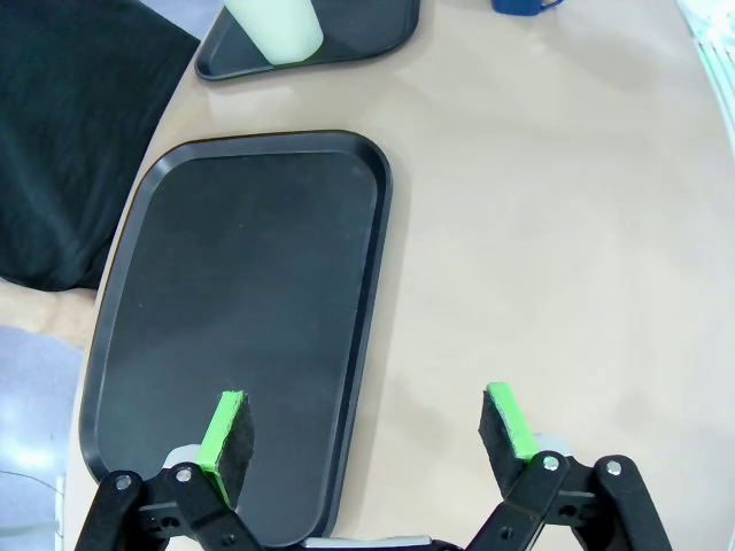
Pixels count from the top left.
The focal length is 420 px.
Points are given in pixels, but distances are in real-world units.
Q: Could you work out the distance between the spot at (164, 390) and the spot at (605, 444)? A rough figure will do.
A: ~341 millimetres.
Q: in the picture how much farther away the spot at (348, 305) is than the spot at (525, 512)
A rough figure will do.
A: ~223 millimetres.
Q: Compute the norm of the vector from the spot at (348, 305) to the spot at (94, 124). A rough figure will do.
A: ~355 millimetres.
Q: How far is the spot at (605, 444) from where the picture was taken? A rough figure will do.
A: ~229 millimetres.
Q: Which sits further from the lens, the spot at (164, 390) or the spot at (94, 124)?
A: The spot at (94, 124).
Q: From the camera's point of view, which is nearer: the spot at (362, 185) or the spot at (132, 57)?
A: The spot at (362, 185).
